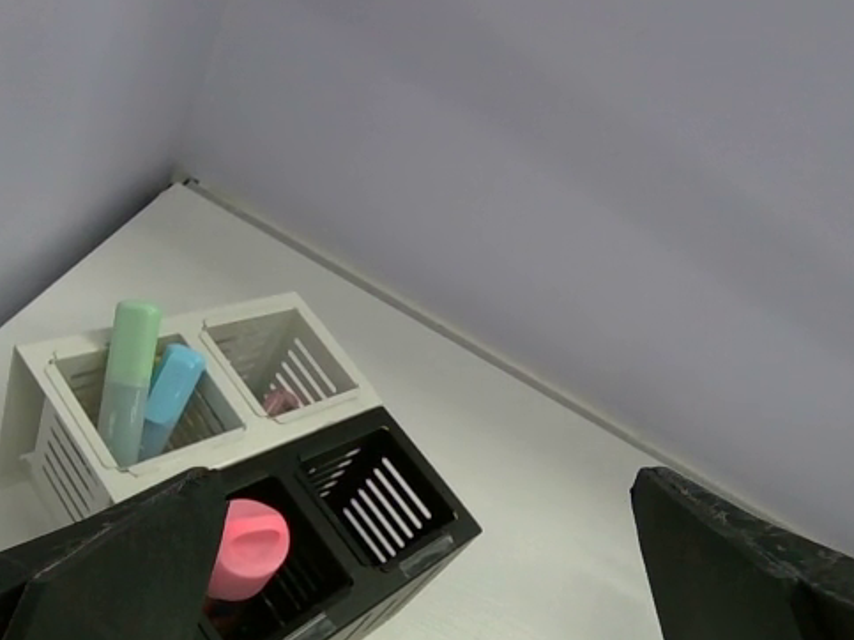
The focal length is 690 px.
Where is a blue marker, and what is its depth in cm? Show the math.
Pixel: (175, 377)
Edges: (139, 450), (190, 349)
Span in pixels = sqrt((190 - 139)^2 + (450 - 349)^2) = 113 px
Real span: about 6.4 cm
Depth = focal length * real span / span in pixels = 690 * 6.4 / 113 = 39.1 cm
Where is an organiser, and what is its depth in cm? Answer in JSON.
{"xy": [282, 380], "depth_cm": 50.6}
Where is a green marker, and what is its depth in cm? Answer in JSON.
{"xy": [137, 319], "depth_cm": 36.9}
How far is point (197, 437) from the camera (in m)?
0.430
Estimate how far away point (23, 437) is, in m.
0.403
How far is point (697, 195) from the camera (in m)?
0.686
